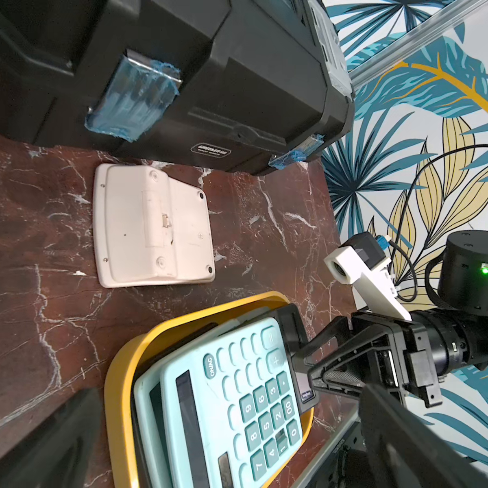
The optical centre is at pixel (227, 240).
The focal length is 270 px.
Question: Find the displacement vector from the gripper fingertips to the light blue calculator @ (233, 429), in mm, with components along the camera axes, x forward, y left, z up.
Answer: (127, -4, -92)

